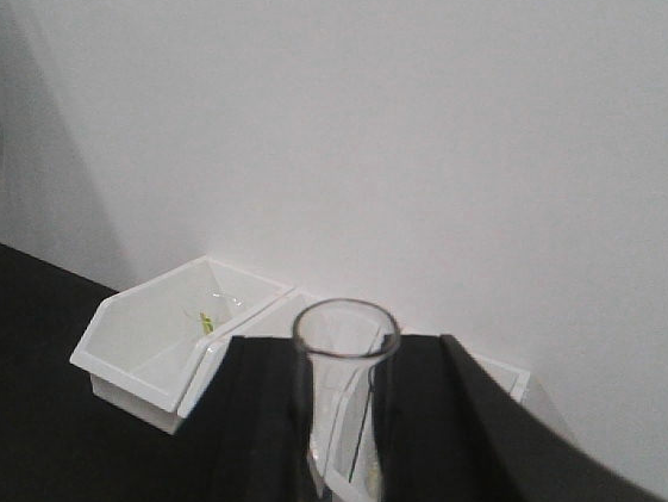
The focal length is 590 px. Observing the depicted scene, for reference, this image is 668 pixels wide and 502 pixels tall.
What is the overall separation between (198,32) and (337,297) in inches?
15.65

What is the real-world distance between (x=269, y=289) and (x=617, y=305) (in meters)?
0.430

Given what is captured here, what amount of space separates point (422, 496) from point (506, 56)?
0.594 meters

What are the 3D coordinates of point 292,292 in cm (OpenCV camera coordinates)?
(-5.7, 5.7, 79.5)

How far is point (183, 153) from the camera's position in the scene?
83.5cm

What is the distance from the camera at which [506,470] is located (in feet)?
0.243

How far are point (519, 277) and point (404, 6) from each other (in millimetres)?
326

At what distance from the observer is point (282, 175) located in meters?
0.766

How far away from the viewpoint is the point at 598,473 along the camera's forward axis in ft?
0.247

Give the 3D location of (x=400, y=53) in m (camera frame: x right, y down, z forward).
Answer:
(0.074, -0.222, 0.649)

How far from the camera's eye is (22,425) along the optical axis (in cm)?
66.8

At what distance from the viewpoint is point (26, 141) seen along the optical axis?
38.61 inches

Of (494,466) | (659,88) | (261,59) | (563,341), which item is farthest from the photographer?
(261,59)

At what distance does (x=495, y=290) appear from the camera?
2.220 feet

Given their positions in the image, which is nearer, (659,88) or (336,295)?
(659,88)

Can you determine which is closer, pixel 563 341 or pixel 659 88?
pixel 659 88

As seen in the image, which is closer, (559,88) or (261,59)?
(559,88)

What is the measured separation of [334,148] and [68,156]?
483mm

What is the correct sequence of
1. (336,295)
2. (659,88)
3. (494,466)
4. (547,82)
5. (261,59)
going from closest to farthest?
(494,466) → (659,88) → (547,82) → (261,59) → (336,295)

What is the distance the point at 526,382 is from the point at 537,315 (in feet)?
0.246

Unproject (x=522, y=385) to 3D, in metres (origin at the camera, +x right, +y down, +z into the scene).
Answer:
(0.206, 0.148, 0.655)

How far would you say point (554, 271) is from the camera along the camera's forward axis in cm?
64.0

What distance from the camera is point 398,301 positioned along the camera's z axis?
74.0cm
